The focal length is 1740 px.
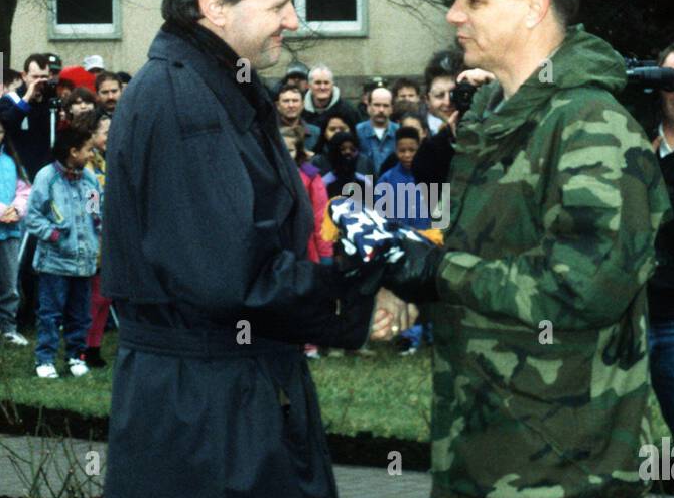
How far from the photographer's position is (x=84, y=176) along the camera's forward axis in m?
12.7

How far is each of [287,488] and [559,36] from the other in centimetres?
113

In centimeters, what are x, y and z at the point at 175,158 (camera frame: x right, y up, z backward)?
(-33, 18, -357)

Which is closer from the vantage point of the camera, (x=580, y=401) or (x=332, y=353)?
(x=580, y=401)

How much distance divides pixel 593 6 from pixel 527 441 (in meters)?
23.1

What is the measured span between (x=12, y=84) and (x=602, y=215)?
1316 cm

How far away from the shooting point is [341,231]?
144 inches

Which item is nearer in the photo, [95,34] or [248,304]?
[248,304]

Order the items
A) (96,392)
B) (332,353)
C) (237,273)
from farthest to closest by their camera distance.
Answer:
(332,353), (96,392), (237,273)

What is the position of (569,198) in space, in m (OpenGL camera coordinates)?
(0.47, 0.10, -3.50)

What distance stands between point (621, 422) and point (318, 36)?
17365 millimetres

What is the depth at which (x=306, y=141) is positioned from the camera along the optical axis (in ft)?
46.6

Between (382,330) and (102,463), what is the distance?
5094mm

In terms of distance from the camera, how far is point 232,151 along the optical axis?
359 cm

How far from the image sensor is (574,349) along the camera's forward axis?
3.59m

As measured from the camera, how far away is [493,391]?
3.63 metres

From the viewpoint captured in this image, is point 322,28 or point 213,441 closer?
point 213,441

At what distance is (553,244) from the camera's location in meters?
3.52

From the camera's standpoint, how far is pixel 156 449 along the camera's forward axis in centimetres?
364

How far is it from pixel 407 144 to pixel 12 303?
3361 mm

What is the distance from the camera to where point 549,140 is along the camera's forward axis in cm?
359

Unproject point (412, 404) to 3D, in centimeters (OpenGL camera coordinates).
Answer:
(47, -97, -1077)

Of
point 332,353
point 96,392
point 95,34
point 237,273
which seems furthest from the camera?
point 95,34
